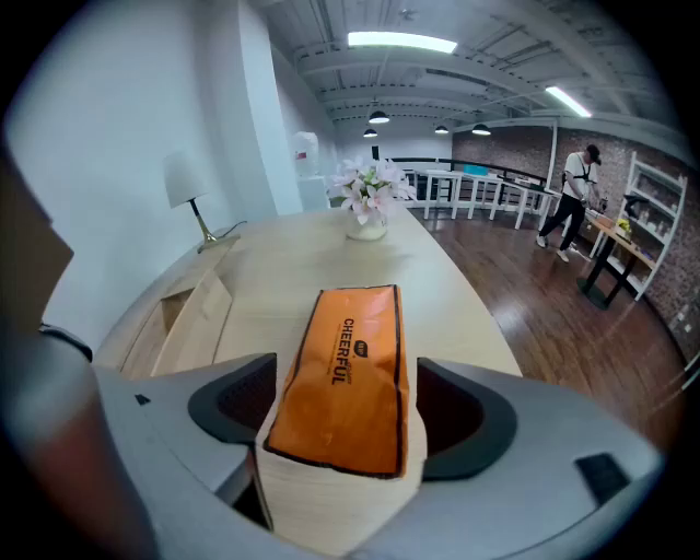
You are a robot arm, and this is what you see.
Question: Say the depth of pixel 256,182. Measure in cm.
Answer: Approx. 88.9 cm.

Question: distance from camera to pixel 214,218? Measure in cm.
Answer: Approx. 76.7 cm.

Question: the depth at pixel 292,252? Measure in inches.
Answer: Approx. 16.1 in.

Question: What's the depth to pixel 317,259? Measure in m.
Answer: Approx. 0.361 m.

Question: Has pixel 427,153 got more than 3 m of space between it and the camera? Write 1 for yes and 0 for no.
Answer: 1

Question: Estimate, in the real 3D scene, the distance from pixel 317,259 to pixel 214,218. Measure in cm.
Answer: Approx. 86.6 cm.

